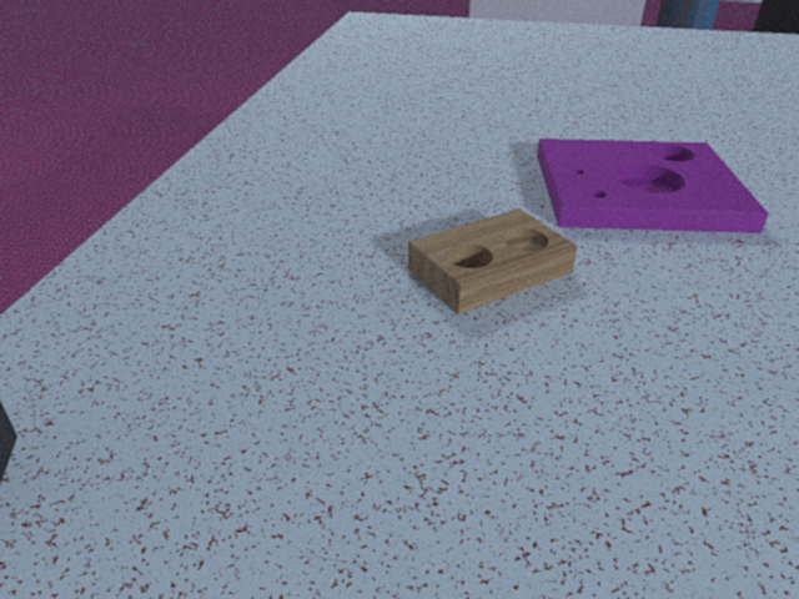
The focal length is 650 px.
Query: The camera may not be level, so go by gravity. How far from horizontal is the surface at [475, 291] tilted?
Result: Approx. 90 degrees
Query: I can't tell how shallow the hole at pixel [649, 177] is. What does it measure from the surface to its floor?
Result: Approx. 9 mm
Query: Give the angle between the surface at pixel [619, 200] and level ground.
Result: Approx. 0 degrees
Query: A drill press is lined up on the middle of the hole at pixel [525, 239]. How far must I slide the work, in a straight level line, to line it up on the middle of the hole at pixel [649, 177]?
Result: Approx. 108 mm
